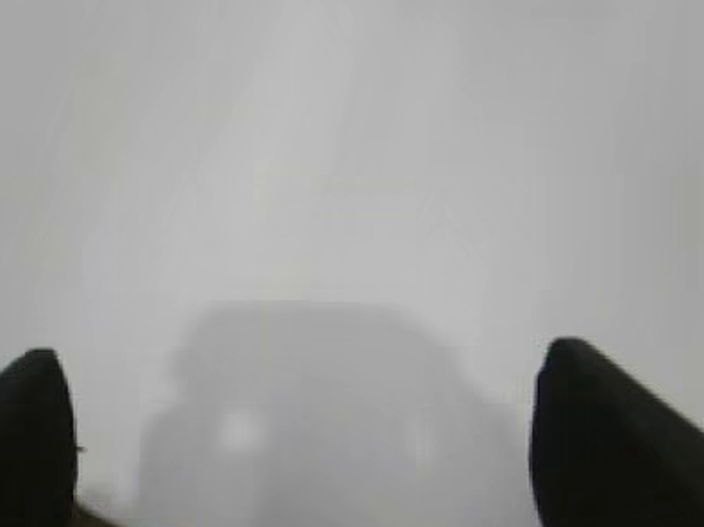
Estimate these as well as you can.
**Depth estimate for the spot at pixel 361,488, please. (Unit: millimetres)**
262 millimetres

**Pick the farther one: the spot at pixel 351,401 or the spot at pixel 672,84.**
the spot at pixel 672,84

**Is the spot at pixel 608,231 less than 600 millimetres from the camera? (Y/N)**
Y

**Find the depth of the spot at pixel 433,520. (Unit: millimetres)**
259 millimetres

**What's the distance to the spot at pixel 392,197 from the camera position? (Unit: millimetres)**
296 millimetres

